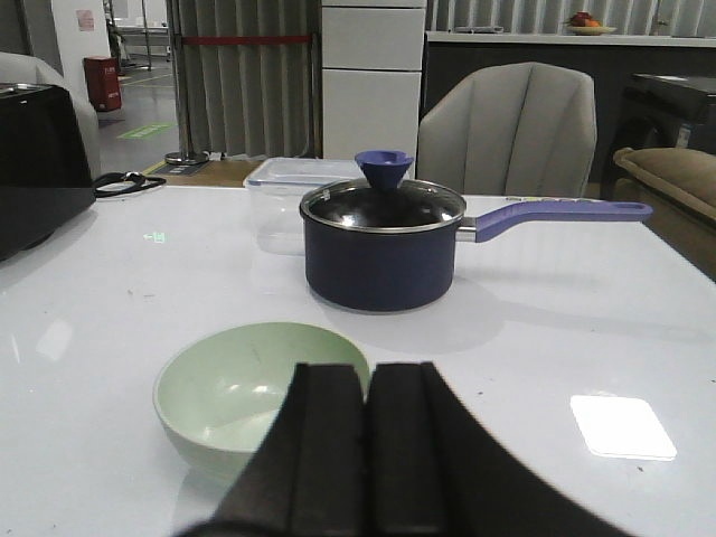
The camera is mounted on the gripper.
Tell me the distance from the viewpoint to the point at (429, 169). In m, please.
1.581 m.
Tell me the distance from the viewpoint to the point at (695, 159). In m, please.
1.435 m.
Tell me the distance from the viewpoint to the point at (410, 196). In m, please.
0.575 m.
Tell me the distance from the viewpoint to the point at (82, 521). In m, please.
0.316 m.
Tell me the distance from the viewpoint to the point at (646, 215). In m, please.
0.531 m.
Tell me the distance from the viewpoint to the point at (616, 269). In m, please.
0.658 m.
